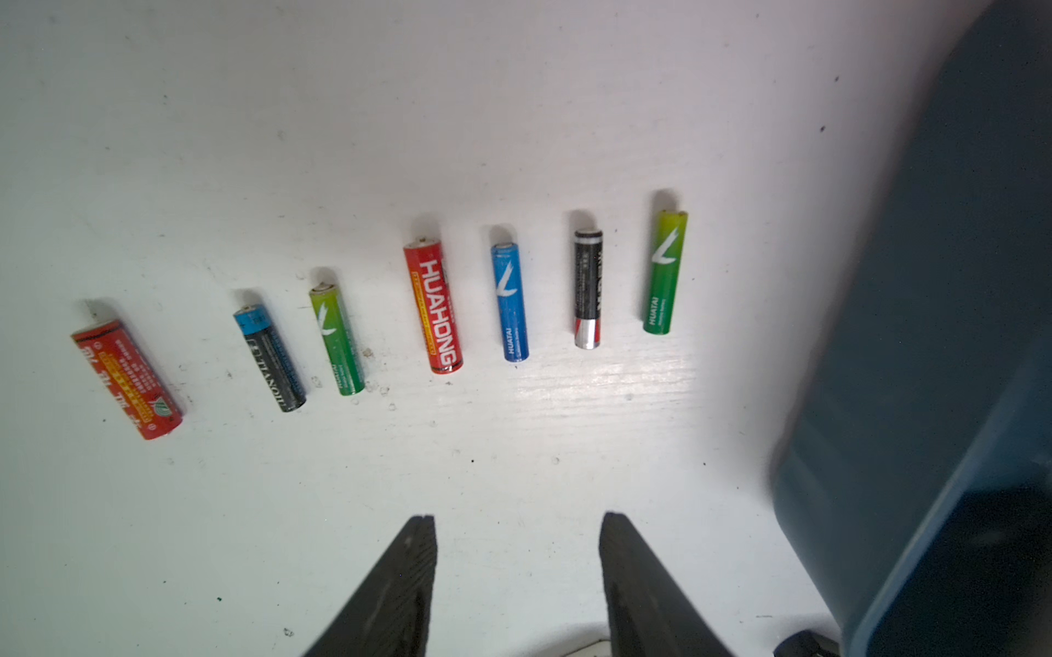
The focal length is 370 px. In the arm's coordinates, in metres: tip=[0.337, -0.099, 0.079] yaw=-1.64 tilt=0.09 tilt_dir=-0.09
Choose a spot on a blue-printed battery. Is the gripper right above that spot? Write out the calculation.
Blue-printed battery: pixel (506, 252)
Where the gripper would land: (521, 384)
Error right in the image ≈ -0.005 m
Error up in the image ≈ 0.056 m
Image right, in the arm's axes = (cos(yaw), sin(yaw)) = (cos(-1.64), sin(-1.64)) = (-0.069, -0.998)
Image up, in the arm's axes = (-sin(yaw), cos(yaw)) = (0.998, -0.069)
Move = error right * image right + error up * image up = -0.005 * (-0.069, -0.998) + 0.056 * (0.998, -0.069) = (0.056, 0.001) m
New position = tip + move = (0.337, -0.099) + (0.056, 0.001) = (0.393, -0.098) m
Distance to move = sqrt(0.056^2 + 0.001^2) = 0.056 m
Lined up (within 0.02 m)? 0.056 >= 0.02, so no
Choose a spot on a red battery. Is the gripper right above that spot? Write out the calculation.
Red battery: pixel (107, 347)
Where the gripper would land: (521, 384)
Error right in the image ≈ -0.160 m
Error up in the image ≈ 0.022 m
Image right, in the arm's axes = (cos(yaw), sin(yaw)) = (cos(-1.64), sin(-1.64)) = (-0.069, -0.998)
Image up, in the arm's axes = (-sin(yaw), cos(yaw)) = (0.998, -0.069)
Move = error right * image right + error up * image up = -0.160 * (-0.069, -0.998) + 0.022 * (0.998, -0.069) = (0.033, 0.158) m
New position = tip + move = (0.337, -0.099) + (0.033, 0.158) = (0.370, 0.059) m
Distance to move = sqrt(0.033^2 + 0.158^2) = 0.161 m
Lined up (within 0.02 m)? 0.161 >= 0.02, so no
